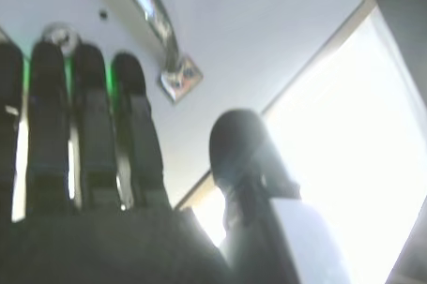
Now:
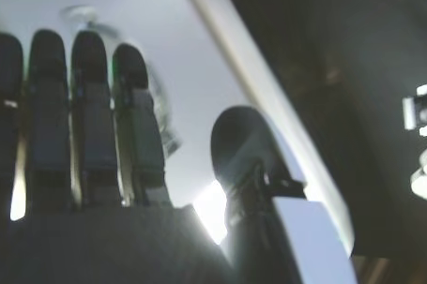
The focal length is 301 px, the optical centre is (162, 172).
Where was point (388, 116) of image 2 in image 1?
out of view
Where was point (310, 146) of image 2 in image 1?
[393, 47]
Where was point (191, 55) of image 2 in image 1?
out of view
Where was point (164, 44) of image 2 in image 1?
out of view
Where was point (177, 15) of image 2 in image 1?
out of view
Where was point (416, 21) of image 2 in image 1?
out of view
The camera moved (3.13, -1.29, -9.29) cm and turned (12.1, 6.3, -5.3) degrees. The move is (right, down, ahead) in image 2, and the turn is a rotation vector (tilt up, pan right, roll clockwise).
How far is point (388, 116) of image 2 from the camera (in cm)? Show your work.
Match in image 1: out of view, so can't triangulate
Estimated depth ≈ 65.3 cm
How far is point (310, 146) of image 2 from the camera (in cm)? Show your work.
Match in image 1: (393, 47)
Lens distortion: too large to triangulate
Estimated depth ≈ 70.4 cm
